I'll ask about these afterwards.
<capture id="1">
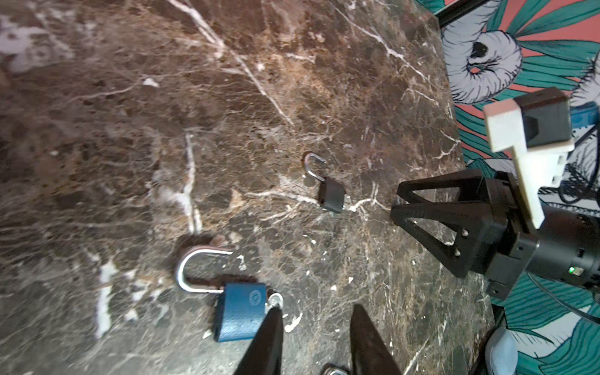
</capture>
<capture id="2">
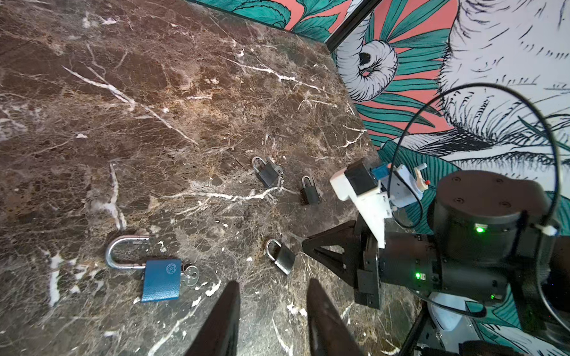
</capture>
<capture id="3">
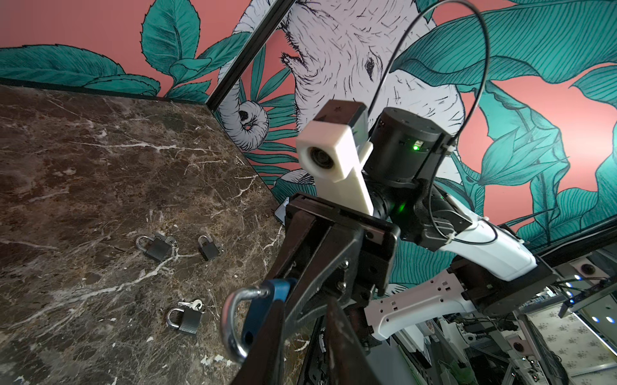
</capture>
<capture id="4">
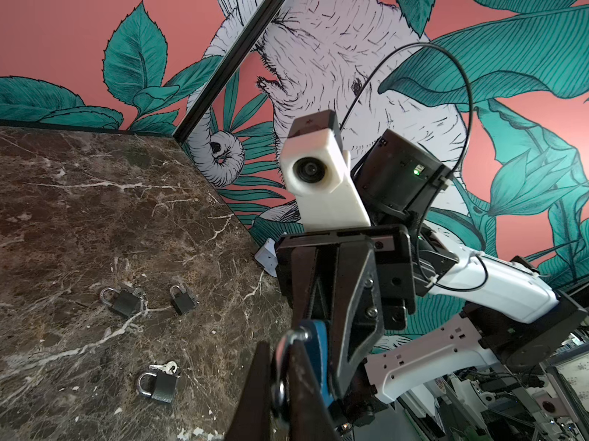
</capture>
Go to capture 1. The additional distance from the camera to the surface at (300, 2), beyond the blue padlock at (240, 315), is 10 cm.
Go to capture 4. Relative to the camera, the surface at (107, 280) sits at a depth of 36 cm.
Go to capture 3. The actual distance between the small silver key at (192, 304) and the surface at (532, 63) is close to 89 cm.
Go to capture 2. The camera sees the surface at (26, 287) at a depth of 17 cm.
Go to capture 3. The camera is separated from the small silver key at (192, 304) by 37 cm.
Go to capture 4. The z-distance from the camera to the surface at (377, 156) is 24 cm.
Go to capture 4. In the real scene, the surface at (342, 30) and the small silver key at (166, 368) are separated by 78 cm, point to point.
